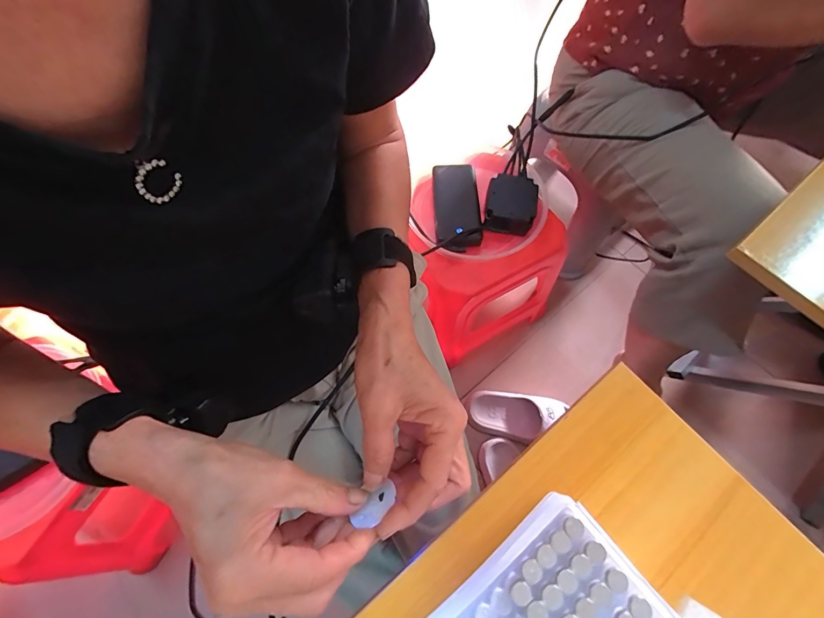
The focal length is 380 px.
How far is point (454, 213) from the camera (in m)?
0.594
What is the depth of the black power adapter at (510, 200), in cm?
59.1
